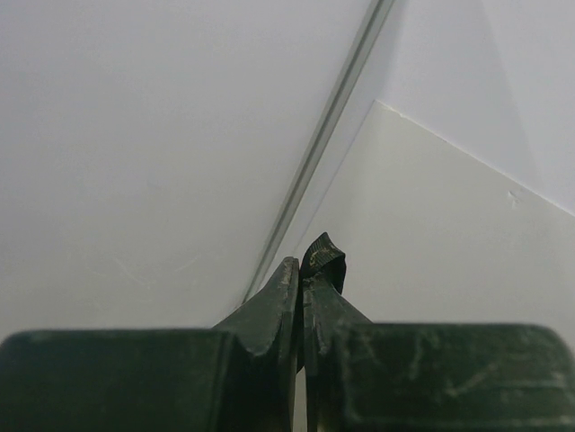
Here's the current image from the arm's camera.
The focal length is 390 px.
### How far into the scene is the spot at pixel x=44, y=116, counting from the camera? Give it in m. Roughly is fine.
0.30 m.

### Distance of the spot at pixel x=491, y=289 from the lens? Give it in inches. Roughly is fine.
29 in.

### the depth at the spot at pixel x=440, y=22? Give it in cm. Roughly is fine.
63 cm.

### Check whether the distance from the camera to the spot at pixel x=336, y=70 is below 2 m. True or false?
True.

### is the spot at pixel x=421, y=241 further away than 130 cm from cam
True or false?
False.

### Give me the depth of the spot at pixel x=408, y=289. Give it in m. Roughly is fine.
0.82 m.

